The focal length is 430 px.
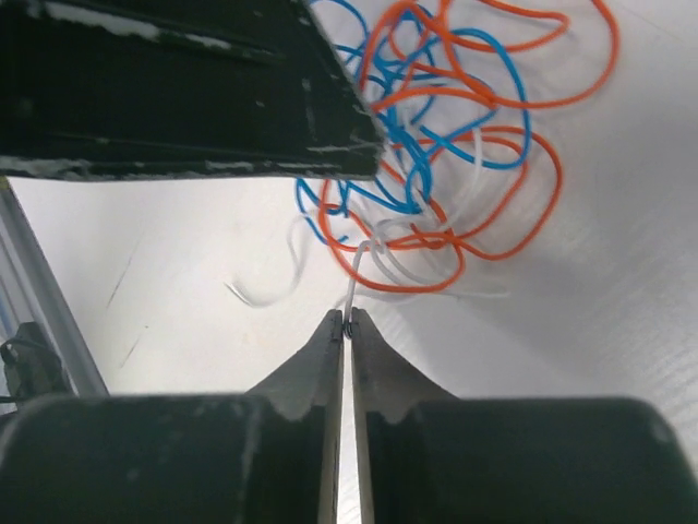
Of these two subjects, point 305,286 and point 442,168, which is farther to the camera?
point 305,286

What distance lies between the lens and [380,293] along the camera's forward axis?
17.0 cm

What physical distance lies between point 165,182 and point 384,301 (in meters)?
0.16

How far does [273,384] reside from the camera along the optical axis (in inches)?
3.29

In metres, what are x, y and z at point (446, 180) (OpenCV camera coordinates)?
(0.035, -0.031, 0.153)

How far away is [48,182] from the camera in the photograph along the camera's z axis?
0.34 meters

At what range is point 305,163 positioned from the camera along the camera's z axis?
0.311 ft

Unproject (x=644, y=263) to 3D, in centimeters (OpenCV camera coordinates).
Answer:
(8.5, -0.1, 12.2)

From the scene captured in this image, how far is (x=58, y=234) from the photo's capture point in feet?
1.08

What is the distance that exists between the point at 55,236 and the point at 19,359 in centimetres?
10.8

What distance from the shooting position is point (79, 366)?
12.47 inches

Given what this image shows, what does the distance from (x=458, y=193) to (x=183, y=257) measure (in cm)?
16.2

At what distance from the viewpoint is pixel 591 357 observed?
130 mm

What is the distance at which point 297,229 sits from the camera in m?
0.19

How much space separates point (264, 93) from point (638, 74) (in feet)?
0.35

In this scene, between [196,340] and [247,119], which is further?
[196,340]

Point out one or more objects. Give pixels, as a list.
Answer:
- white cable (356,263)

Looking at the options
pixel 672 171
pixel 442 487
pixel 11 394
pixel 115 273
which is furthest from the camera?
pixel 11 394
